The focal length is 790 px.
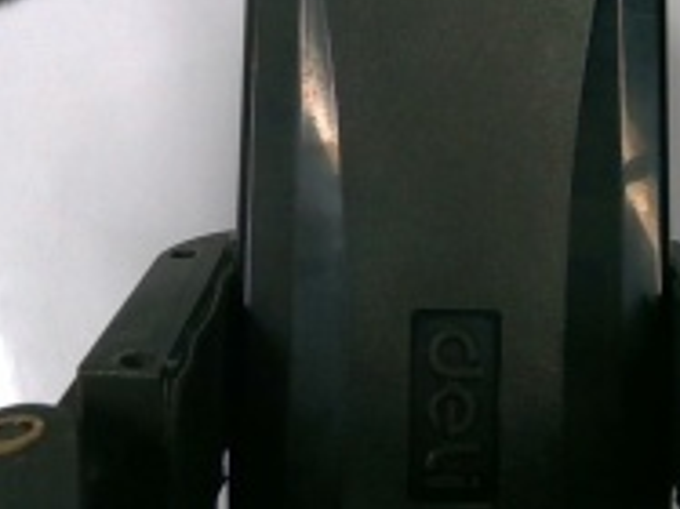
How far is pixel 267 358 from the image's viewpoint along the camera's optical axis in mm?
78

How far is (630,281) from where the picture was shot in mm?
78

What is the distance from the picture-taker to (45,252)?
11.6 centimetres

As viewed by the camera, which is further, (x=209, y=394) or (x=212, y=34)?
(x=212, y=34)

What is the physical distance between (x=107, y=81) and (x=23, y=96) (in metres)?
0.012

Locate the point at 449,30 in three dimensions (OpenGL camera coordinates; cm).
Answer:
(1.1, 2.3, -7.9)

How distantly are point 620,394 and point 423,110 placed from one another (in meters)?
0.034

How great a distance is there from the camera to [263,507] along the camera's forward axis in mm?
77

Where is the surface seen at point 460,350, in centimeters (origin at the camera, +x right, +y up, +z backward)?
(1.2, -0.9, -7.7)

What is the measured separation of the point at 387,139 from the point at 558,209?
0.018m

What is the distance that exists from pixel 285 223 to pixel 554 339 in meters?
0.029

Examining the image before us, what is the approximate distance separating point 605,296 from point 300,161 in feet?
0.109

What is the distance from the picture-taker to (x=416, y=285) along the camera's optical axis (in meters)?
0.077

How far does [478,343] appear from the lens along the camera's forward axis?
3.03 inches

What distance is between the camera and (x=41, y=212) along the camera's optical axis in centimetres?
11.6

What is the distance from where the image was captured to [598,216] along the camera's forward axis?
78 mm

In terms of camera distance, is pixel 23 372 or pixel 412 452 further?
pixel 23 372

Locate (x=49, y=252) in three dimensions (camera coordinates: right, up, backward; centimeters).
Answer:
(-4.2, 0.0, -11.6)

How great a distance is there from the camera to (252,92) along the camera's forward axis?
0.262 ft

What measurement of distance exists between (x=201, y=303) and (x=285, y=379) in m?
0.011

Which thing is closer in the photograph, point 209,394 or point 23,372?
point 209,394
